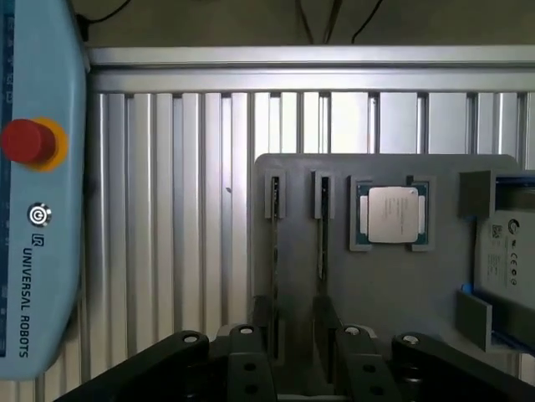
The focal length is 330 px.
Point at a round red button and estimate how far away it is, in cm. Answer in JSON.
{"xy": [27, 141], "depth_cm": 20.9}
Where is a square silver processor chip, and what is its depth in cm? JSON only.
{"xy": [393, 205], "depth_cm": 24.6}
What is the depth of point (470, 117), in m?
0.27
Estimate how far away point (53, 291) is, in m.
0.23
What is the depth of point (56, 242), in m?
0.23
